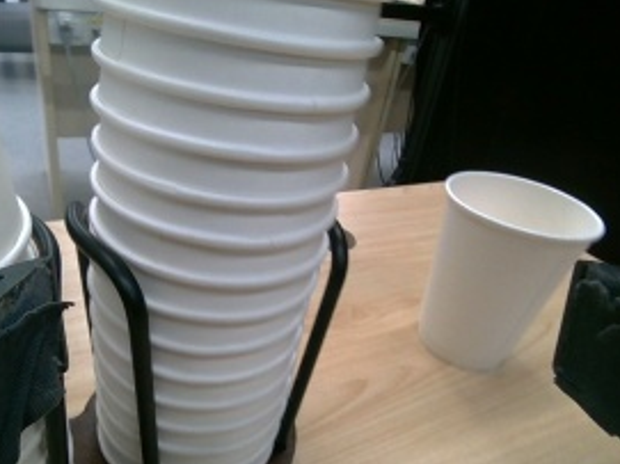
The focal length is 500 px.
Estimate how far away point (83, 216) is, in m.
0.175
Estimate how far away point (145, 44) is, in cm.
12.5
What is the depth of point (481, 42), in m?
1.342
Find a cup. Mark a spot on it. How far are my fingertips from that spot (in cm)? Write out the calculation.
Where the fingertips would meet: pixel (302, 276), depth ~ 11.2 cm
Cup: pixel (520, 229), depth ~ 26.1 cm
Forward = object depth - fingertip depth = 26.1 - 11.2 = 14.9 cm
Right of the fingertips ~ 12.9 cm
Down from the fingertips ~ -2.2 cm
Straight-line distance = sqrt(forward**2 + right**2 + down**2) = sqrt(14.9**2 + 12.9**2 + (-2.2)**2) = 19.8 cm
